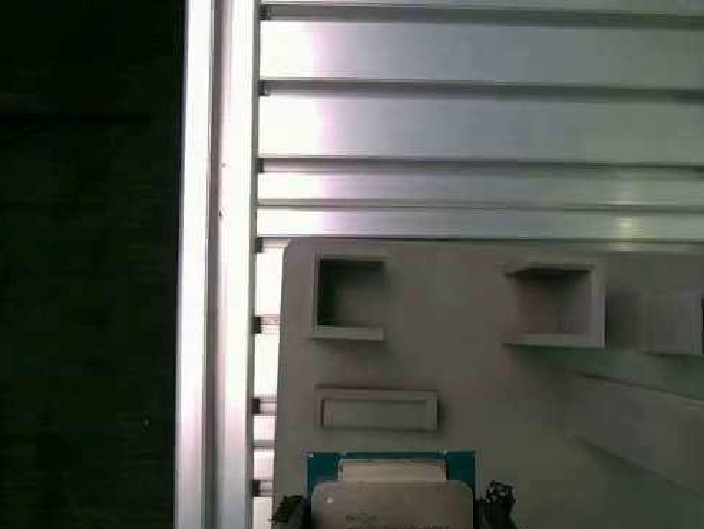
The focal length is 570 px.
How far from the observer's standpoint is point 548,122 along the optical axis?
29.2 centimetres

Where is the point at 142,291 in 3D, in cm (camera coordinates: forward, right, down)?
(110.4, -40.7, 5.3)

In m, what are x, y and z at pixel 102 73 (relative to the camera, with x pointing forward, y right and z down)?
(1.149, -0.497, -0.380)

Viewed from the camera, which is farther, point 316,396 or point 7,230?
point 7,230

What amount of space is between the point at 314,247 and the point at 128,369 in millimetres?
966

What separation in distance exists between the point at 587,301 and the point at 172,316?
3.178 feet

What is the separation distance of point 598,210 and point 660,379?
90 mm

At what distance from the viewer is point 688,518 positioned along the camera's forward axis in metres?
0.27

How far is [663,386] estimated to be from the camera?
0.905ft

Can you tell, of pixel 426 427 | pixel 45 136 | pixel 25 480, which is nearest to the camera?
pixel 426 427

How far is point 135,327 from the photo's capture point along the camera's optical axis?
1.10 m

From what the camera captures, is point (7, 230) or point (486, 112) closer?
point (486, 112)

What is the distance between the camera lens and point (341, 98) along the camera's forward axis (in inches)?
11.56

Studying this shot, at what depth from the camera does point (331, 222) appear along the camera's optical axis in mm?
287

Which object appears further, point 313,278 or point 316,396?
point 316,396

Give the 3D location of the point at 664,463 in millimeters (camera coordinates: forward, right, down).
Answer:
(193, 110, 70)

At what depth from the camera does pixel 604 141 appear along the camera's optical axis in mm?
292

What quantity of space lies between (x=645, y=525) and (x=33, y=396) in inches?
44.11

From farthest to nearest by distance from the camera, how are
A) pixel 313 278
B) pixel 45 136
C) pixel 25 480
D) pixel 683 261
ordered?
1. pixel 45 136
2. pixel 25 480
3. pixel 683 261
4. pixel 313 278

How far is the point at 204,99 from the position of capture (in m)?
0.29

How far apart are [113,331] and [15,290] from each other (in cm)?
21.4

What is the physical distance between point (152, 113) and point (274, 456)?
1022 millimetres

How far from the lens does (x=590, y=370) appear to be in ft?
0.90
